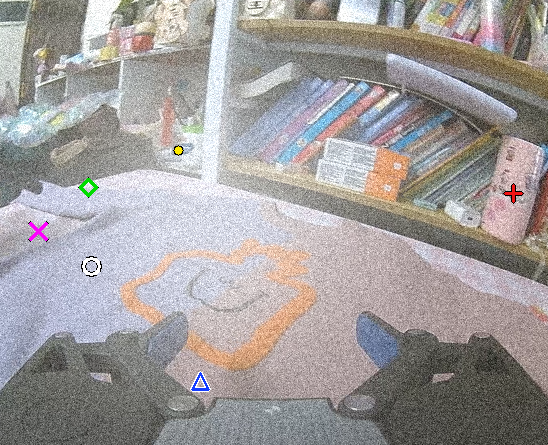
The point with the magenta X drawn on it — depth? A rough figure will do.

30 centimetres from the camera.

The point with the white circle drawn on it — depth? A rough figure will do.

Around 25 centimetres.

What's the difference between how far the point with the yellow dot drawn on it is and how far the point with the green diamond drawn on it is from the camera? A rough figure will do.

Close to 26 centimetres.

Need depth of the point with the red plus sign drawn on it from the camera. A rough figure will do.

The camera is 35 centimetres from the point with the red plus sign drawn on it.

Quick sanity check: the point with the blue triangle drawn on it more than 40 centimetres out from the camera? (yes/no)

no

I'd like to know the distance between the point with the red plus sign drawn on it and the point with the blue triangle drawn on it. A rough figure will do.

About 47 centimetres, straight-line.

